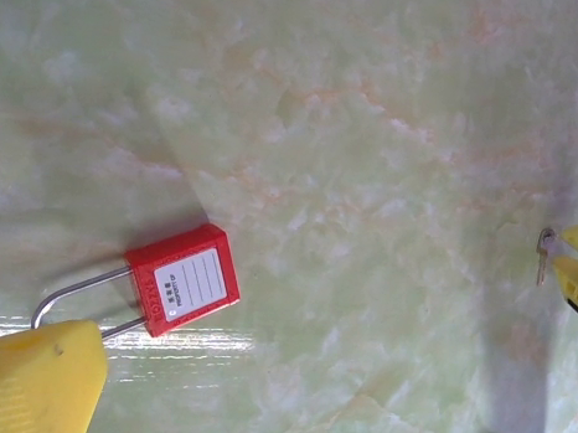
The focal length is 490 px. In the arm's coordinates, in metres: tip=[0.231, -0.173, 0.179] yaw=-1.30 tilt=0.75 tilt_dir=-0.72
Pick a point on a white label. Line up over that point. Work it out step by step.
White label: pixel (189, 282)
Where the gripper would land: (130, 191)
Error right in the picture ~ 0.021 m
Error up in the picture ~ -0.042 m
Picture right, in the arm's axes = (cos(yaw), sin(yaw)) = (cos(-1.30), sin(-1.30)) = (0.267, -0.964)
Picture up, in the arm's axes = (-sin(yaw), cos(yaw)) = (0.964, 0.267)
Move = error right * picture right + error up * picture up = 0.021 * (0.267, -0.964) + (-0.042) * (0.964, 0.267) = (-0.035, -0.031) m
Target = tip + move = (0.231, -0.173) + (-0.035, -0.031) = (0.196, -0.204) m
Distance to move = sqrt((-0.035)**2 + (-0.031)**2) = 0.047 m
Lined up before moving (within 0.02 m)? 0.047 >= 0.02, so no
